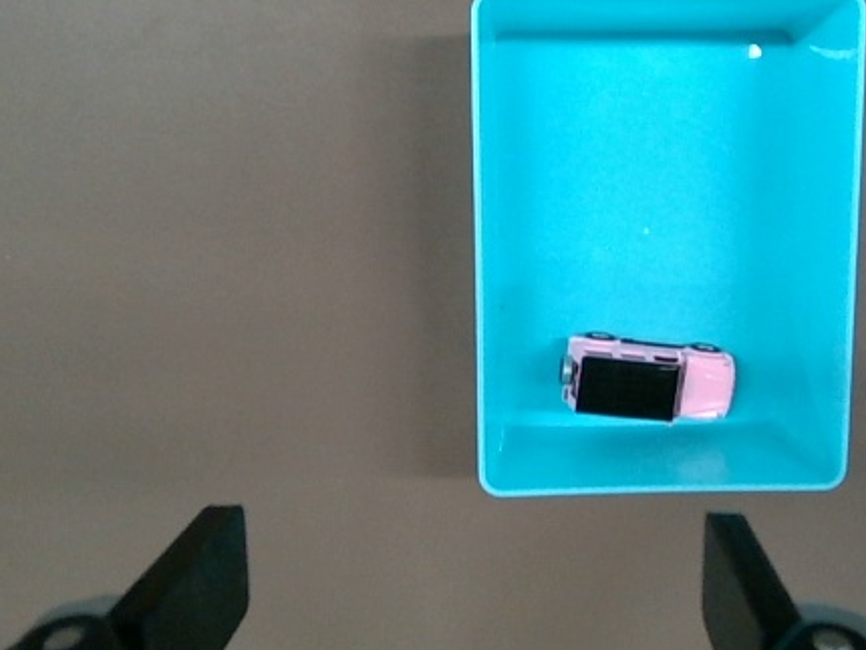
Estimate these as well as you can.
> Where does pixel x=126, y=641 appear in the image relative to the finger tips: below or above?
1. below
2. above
1
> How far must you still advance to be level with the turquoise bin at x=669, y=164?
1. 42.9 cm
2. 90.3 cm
1
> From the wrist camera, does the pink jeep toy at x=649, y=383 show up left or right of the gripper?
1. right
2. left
1
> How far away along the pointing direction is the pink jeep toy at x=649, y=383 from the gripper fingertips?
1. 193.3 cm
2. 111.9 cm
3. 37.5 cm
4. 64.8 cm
3
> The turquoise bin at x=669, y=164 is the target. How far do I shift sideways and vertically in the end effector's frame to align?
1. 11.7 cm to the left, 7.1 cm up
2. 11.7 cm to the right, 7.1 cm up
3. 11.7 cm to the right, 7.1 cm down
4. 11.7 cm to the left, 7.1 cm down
2
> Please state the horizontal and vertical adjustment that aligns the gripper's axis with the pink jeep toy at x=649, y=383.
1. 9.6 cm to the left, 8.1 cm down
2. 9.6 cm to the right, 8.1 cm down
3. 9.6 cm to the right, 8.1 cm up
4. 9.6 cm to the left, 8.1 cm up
2
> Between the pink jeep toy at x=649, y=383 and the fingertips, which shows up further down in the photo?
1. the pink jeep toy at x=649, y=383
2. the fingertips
2
